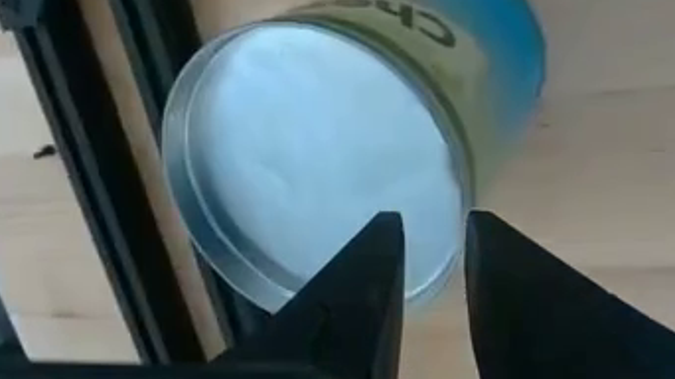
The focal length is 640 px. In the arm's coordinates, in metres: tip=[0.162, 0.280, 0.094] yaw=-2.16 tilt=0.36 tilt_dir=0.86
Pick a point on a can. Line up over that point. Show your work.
Can: at (350, 113)
Spot straight below the gripper: (448, 207)
Offset right in the image: about -0.020 m
Offset up in the image: about 0.017 m
Image right, in the arm's axes = (cos(yaw), sin(yaw)) = (cos(-2.16), sin(-2.16)) = (-0.556, -0.831)
Image up, in the arm's axes = (-sin(yaw), cos(yaw)) = (0.831, -0.556)
Move = offset right * image right + offset up * image up = -0.020 * (-0.556, -0.831) + 0.017 * (0.831, -0.556) = (0.025, 0.007) m
Target = tip + move = (0.162, 0.280) + (0.025, 0.007) = (0.187, 0.287) m
Length of the move = sqrt(0.025^2 + 0.007^2) = 0.026 m
Already lined up (within 0.02 m)? 0.026 >= 0.02, so no
